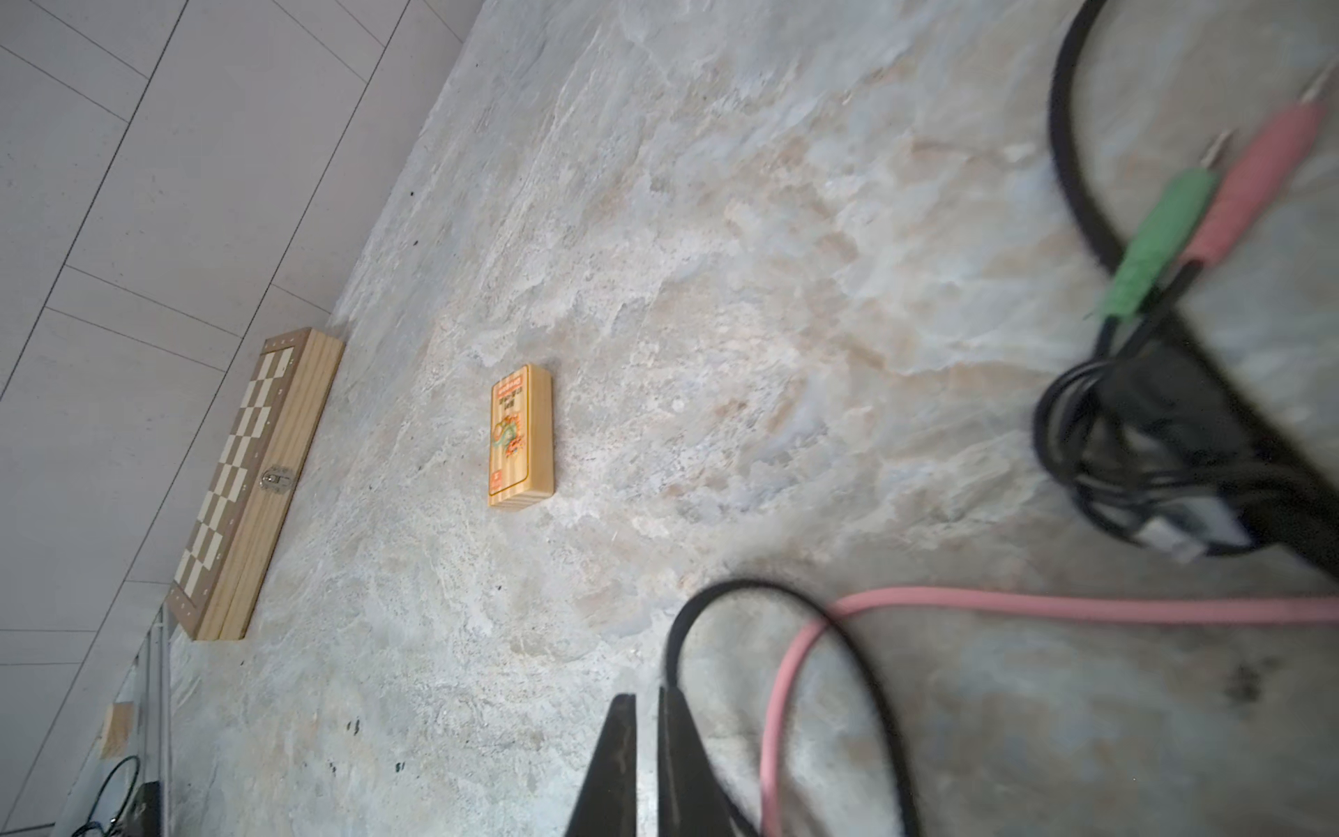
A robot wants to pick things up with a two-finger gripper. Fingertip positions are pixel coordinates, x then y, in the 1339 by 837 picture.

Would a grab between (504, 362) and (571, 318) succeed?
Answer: No

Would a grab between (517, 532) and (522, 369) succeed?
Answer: Yes

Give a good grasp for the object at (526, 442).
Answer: [[482, 454], [585, 398]]

